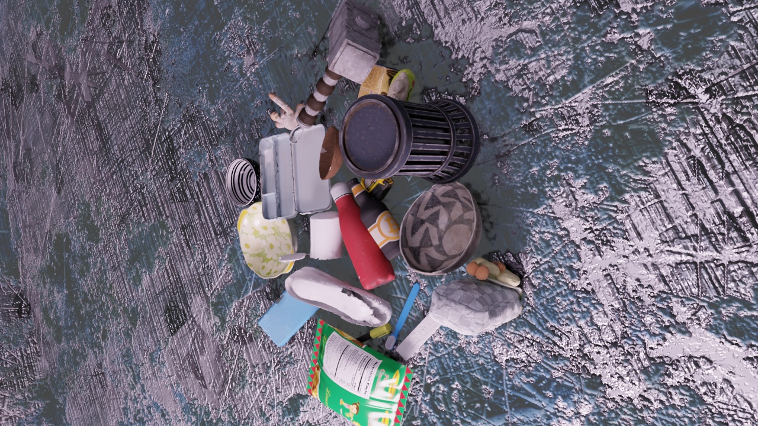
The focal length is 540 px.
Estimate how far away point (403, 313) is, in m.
1.13
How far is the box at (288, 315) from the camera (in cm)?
132.4
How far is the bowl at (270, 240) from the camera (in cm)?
133.4
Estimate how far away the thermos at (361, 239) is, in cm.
115.4
